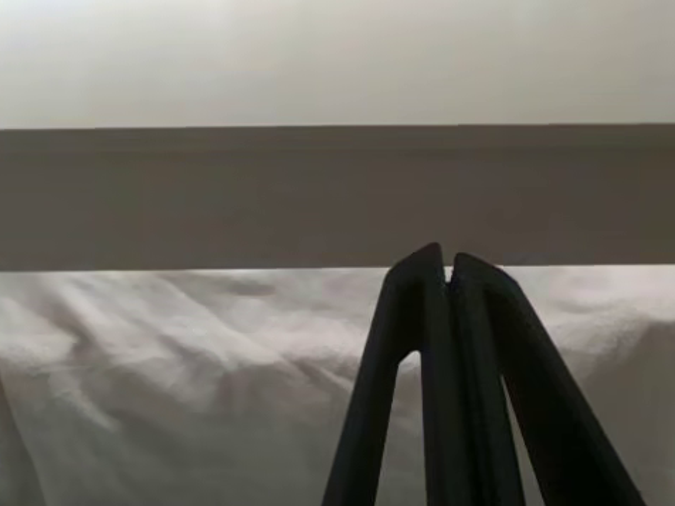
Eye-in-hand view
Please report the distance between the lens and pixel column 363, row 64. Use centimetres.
~53.7 centimetres

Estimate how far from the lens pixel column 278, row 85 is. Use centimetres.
~52.2 centimetres

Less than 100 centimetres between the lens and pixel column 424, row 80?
Yes

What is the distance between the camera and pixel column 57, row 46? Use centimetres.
~56.5 centimetres

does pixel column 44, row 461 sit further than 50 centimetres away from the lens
Yes

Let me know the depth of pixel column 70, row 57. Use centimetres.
~55.2 centimetres

